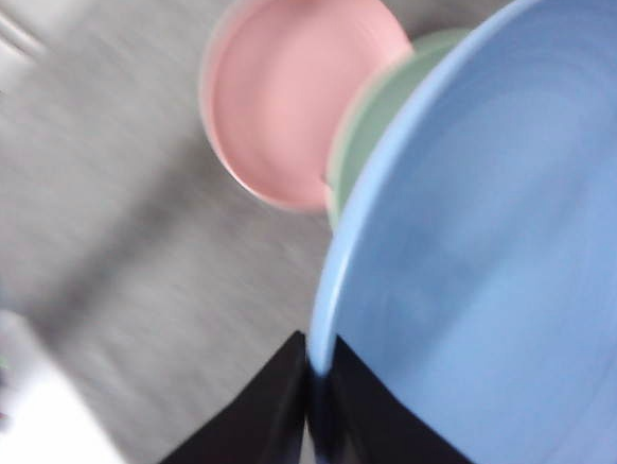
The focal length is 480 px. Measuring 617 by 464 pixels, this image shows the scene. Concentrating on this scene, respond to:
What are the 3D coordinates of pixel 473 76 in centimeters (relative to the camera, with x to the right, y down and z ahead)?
(4.4, -4.1, 12.8)

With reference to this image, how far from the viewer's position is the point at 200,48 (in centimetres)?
60.3

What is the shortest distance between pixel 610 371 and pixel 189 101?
0.515 m

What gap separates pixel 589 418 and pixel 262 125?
32.6 centimetres

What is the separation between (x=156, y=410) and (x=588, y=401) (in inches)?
15.38

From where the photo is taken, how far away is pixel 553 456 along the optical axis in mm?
189

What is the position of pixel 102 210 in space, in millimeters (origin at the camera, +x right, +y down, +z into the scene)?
(-244, -25, 570)

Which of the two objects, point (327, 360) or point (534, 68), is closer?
point (327, 360)

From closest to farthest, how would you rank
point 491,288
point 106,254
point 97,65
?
point 491,288
point 106,254
point 97,65

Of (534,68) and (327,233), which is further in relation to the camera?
(327,233)

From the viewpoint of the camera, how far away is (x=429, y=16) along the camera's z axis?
0.510 m

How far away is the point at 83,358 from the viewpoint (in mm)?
512

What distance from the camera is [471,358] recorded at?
165 millimetres

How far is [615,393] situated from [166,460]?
200 mm

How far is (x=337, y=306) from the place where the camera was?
3.93 inches

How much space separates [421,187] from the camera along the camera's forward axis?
136mm

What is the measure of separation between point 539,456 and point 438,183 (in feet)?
0.403

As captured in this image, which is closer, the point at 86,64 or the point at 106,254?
the point at 106,254

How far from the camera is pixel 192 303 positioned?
0.493 meters

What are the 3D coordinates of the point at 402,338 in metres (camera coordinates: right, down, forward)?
(0.029, 0.033, 0.147)

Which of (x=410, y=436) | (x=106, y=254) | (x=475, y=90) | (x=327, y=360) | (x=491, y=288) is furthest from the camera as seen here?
(x=106, y=254)

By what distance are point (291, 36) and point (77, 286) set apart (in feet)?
1.184

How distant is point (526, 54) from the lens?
134mm
